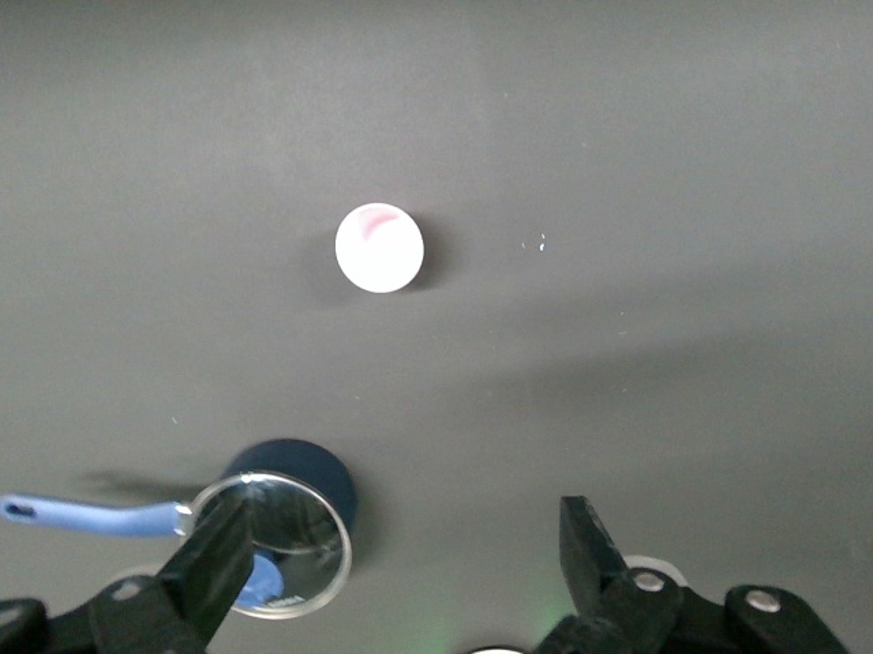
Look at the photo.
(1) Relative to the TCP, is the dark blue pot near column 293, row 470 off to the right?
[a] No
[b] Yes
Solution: [a]
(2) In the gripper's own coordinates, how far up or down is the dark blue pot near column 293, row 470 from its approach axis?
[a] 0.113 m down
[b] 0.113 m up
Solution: [a]
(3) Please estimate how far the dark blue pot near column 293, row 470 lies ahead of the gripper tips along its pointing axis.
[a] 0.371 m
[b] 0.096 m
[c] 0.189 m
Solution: [a]
